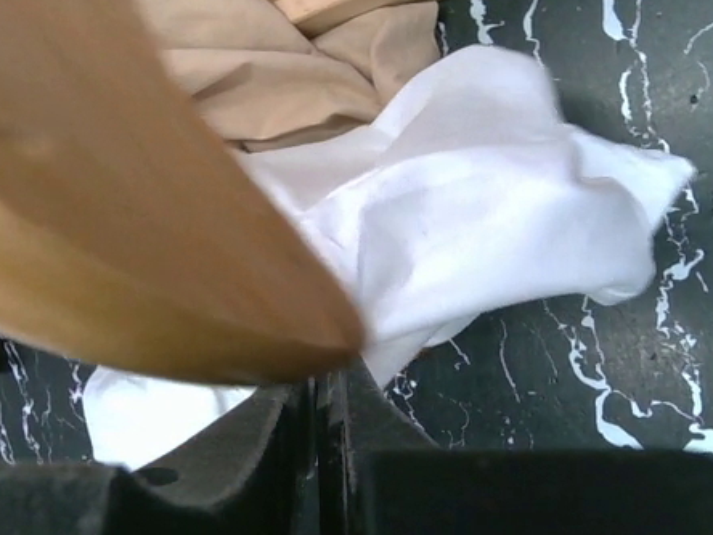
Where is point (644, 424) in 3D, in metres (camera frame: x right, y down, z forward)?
(0.167, 0.092, 0.363)

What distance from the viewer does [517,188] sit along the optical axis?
215 millimetres

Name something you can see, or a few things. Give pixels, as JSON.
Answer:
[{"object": "blurred wooden hanger", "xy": [47, 169]}]

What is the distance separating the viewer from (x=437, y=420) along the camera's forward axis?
1.392ft

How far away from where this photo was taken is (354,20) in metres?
0.376

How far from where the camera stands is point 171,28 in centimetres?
36.9

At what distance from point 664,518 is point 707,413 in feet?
1.210

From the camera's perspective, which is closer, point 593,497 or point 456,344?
point 593,497

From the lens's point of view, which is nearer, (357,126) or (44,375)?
(357,126)

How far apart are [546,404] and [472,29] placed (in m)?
0.230

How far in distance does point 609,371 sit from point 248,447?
1.082ft

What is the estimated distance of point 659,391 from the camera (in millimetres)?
357

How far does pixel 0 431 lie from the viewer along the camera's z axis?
2.175 ft

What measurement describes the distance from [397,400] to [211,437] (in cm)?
35.8

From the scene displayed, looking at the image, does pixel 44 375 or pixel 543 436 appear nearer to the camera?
pixel 543 436

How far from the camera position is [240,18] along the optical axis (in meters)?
0.366

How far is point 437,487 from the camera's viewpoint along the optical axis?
3.9 centimetres

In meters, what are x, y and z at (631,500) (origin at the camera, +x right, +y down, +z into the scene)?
(0.015, 0.012, 0.033)
